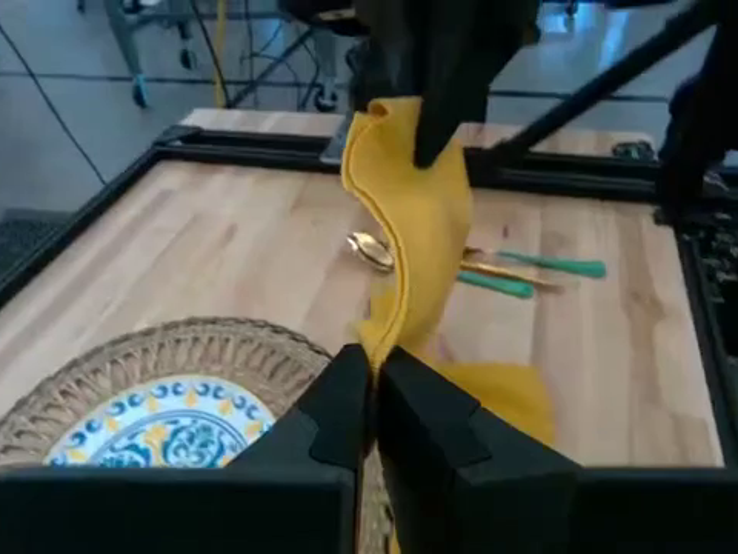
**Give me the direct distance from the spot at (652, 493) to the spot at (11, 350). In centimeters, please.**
around 62.8 centimeters

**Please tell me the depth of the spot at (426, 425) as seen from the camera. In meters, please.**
around 0.070 meters

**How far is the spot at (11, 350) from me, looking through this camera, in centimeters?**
around 50.7 centimeters

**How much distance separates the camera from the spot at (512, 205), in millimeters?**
around 654 millimeters

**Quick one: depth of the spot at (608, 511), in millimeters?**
around 36 millimeters

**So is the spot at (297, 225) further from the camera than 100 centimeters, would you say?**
no

